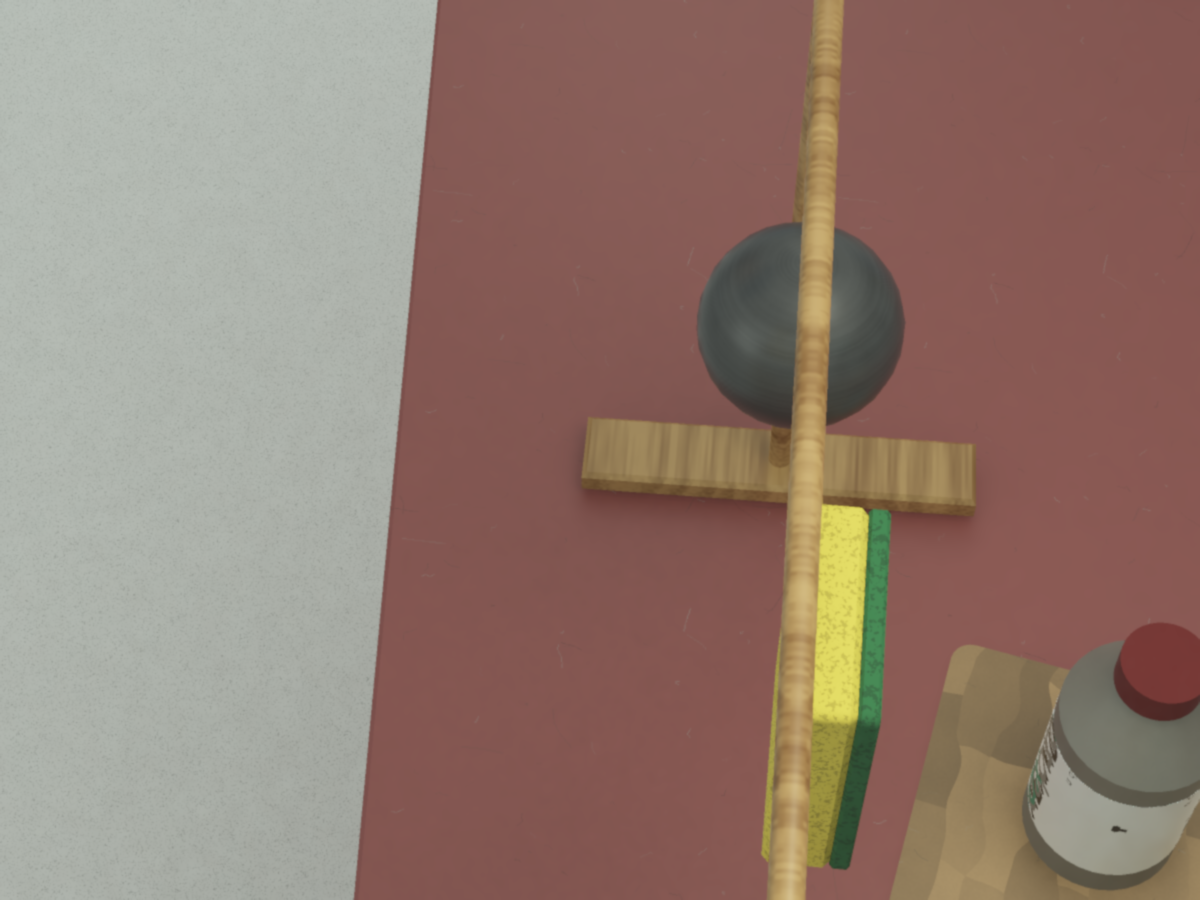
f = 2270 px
Query: Does the sponge at x=843, y=680 fall at a range of less than 36 centimeters from the camera? Write 1 for yes and 0 for no.
Result: 0
Query: Estimate the distance that separates the sponge at x=843, y=680 and the surface at x=830, y=168.
Result: 16.0 centimeters
Query: Can you tell if the surface at x=830, y=168 is closer to the camera than the bottle at x=1119, y=761? Write 1 for yes and 0 for no.
Result: 1
